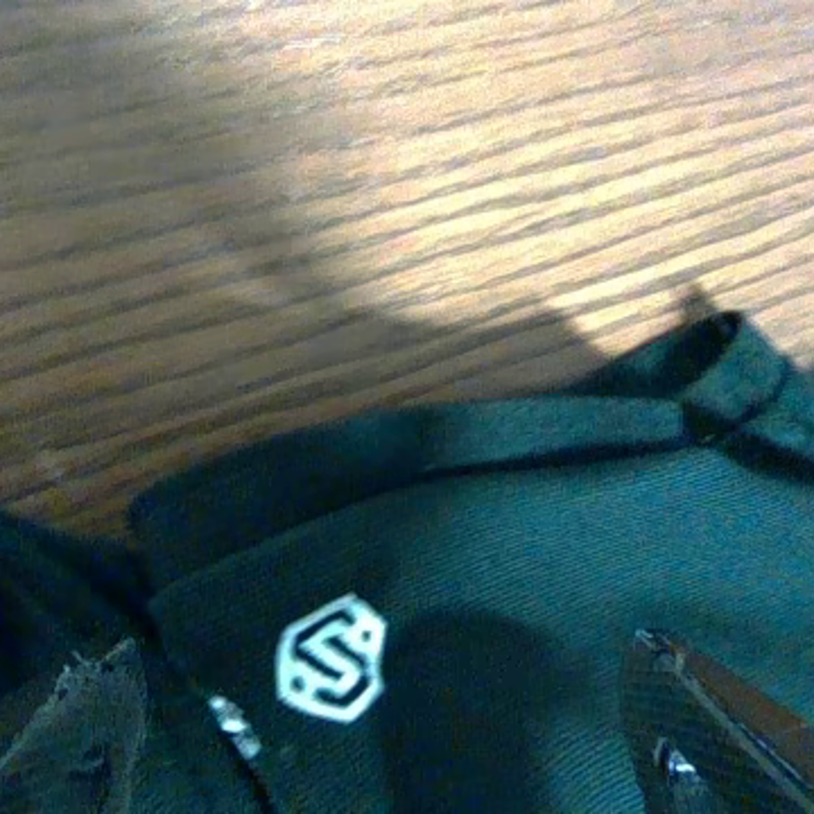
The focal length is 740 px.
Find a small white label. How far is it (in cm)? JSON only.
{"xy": [331, 643], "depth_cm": 11.6}
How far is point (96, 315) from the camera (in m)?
0.119
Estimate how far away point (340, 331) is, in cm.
13.7
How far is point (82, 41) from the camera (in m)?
0.117
